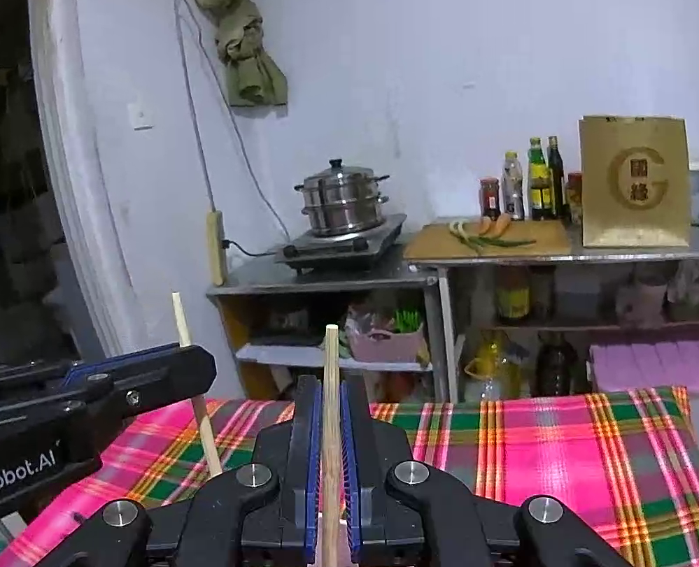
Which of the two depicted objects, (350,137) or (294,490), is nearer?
(294,490)

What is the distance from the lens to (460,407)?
1.770ft

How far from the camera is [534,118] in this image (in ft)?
4.095

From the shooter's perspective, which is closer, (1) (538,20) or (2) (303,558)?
(2) (303,558)

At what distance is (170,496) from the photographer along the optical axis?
1.461 feet

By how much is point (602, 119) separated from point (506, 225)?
436mm

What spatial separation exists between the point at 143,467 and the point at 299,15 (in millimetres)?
1538

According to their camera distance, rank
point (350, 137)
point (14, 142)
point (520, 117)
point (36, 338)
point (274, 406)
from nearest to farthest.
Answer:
point (274, 406), point (520, 117), point (350, 137), point (14, 142), point (36, 338)

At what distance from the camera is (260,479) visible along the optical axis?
0.075 metres

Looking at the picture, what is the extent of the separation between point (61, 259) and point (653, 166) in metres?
2.129

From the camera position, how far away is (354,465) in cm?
8.4

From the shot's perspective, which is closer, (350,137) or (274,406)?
(274,406)

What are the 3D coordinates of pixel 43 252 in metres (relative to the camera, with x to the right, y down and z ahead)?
(-2.172, -0.219, 2.508)

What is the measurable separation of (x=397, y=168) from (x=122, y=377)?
1447 millimetres

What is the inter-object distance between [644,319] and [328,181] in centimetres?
110.5

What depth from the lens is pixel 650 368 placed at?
102.7 cm

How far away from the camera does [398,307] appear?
3.985 feet

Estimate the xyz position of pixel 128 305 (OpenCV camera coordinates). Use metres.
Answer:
(-0.622, 0.064, 1.103)

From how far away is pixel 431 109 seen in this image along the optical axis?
1.363 metres

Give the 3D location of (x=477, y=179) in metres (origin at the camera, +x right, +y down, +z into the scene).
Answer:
(0.437, -0.352, 1.392)

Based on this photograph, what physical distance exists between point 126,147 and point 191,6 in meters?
0.616

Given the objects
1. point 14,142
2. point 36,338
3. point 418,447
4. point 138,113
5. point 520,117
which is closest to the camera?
point 418,447

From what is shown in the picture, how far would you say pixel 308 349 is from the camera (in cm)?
138.5
